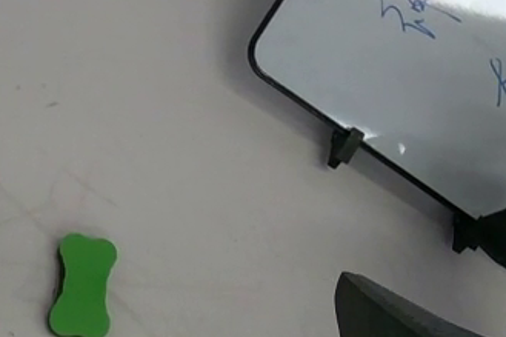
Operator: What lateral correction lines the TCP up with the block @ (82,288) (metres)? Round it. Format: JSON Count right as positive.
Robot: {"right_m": -0.05}
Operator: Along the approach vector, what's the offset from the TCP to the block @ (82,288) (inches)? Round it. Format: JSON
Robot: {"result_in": 5}
